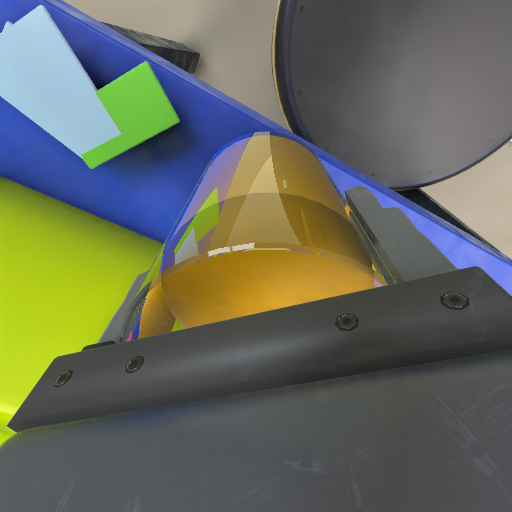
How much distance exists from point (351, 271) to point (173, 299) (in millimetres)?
75

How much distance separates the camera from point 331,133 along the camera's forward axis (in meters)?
0.63

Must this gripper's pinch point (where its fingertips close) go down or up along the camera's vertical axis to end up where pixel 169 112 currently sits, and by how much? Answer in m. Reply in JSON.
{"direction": "up", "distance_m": 0.071}

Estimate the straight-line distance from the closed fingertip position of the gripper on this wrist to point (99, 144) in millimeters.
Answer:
119

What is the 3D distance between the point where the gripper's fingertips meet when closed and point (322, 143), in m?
0.56

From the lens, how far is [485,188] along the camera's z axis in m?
0.95

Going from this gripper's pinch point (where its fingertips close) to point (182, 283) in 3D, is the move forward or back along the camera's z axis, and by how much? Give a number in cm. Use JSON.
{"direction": "back", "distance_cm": 3.7}

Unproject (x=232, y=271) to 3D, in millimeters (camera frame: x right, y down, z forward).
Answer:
(-9, 6, 115)

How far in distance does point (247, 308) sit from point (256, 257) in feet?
0.09

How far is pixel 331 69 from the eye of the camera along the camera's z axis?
56.5 centimetres

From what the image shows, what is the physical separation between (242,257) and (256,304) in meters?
0.03

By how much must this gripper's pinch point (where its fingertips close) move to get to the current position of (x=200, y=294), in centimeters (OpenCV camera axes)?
(-2.7, 3.0, -3.4)

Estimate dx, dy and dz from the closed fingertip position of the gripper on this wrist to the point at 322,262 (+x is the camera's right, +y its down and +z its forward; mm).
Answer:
(22, 16, -44)

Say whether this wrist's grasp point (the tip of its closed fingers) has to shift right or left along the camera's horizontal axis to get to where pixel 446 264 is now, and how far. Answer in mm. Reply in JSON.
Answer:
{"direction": "right", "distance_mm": 50}

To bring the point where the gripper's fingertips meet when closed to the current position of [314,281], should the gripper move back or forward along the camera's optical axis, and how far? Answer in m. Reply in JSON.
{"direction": "back", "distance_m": 0.039}

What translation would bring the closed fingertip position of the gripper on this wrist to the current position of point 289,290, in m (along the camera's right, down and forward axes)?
(0.010, 0.028, -0.036)

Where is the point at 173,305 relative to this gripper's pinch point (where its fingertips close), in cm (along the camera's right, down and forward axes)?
(-4.0, 3.5, -3.0)

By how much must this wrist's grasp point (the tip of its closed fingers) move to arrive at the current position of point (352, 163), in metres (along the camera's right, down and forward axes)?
(0.219, -0.200, 0.509)

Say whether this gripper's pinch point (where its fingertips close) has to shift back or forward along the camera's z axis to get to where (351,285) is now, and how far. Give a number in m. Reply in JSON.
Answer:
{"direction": "back", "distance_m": 0.038}

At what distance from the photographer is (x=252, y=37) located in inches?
29.26
